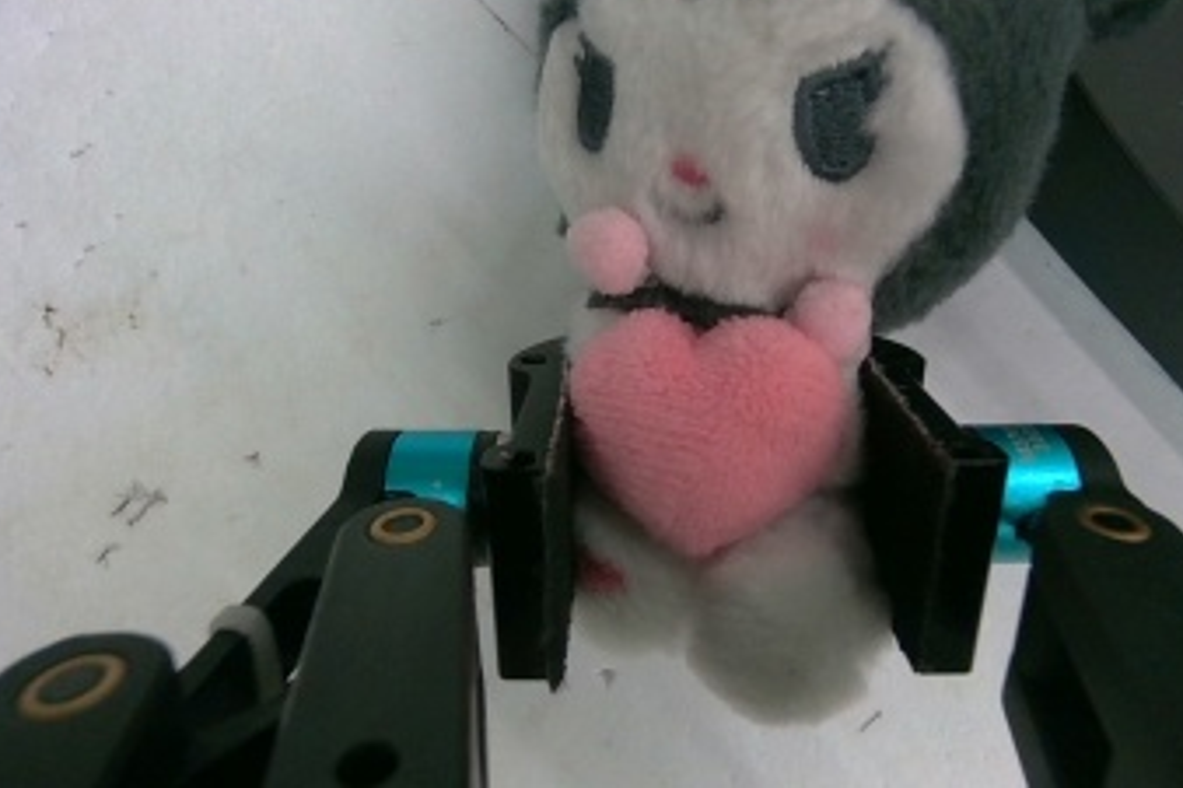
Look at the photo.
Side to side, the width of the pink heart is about 0.028 meters.
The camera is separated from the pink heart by 0.080 meters.
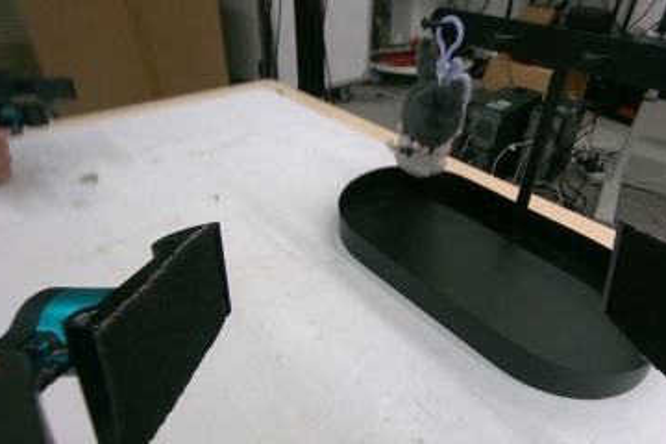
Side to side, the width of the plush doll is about 0.057 meters.
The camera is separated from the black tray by 0.343 meters.
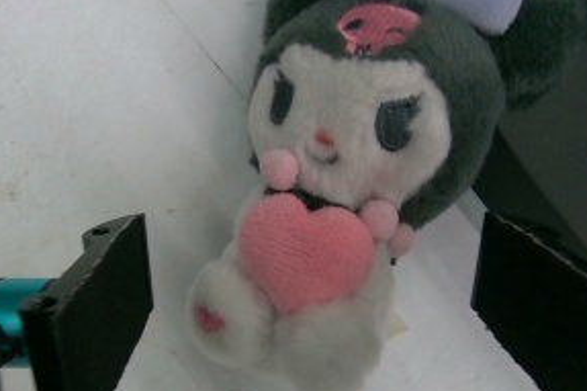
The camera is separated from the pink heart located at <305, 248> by 0.092 meters.
